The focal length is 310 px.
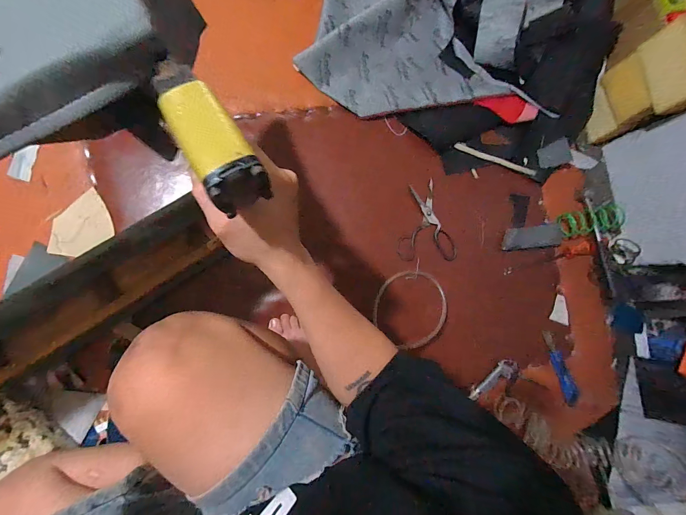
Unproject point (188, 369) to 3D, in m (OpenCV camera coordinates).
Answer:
(-0.146, 0.105, 0.289)

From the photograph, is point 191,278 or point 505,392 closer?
point 191,278

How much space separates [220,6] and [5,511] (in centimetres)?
90.6

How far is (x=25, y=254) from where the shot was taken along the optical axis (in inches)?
23.21

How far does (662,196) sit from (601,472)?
0.659 m

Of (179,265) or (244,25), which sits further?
(244,25)

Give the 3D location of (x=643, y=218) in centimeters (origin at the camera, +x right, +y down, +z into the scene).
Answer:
(75.8, -9.7, 77.5)

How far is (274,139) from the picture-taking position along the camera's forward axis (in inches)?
26.43

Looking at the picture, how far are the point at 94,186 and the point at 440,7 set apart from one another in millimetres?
843

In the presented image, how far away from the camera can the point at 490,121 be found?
706 mm

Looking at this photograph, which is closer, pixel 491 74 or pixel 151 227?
pixel 151 227

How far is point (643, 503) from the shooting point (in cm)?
68.5

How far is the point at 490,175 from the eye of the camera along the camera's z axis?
0.720 meters

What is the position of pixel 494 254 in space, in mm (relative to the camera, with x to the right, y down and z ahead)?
(358, -8, 727)

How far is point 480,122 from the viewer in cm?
70.7

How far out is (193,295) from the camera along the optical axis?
0.605m

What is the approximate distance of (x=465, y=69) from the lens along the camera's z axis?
722 mm

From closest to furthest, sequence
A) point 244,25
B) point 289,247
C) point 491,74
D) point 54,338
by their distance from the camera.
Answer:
point 289,247
point 54,338
point 244,25
point 491,74

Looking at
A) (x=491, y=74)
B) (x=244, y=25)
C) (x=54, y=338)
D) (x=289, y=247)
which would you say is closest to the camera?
(x=289, y=247)

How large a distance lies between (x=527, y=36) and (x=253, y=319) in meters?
0.891

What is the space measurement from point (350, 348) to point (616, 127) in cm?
80.1

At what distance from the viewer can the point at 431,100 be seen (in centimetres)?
69.7

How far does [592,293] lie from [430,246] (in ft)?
1.381
